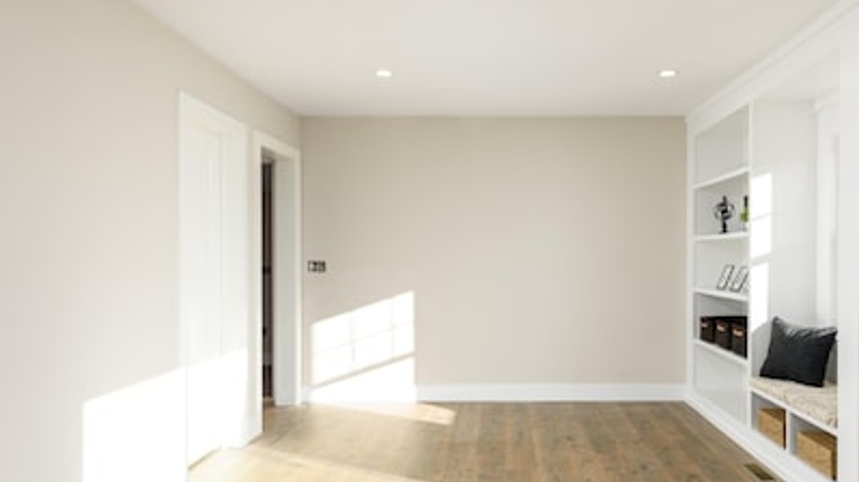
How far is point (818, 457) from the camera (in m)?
3.811
